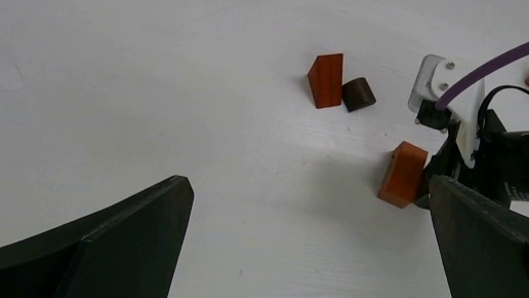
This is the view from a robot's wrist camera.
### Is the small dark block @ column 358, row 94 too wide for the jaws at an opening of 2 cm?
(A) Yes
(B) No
(A)

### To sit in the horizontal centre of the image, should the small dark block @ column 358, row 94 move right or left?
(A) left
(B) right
(A)

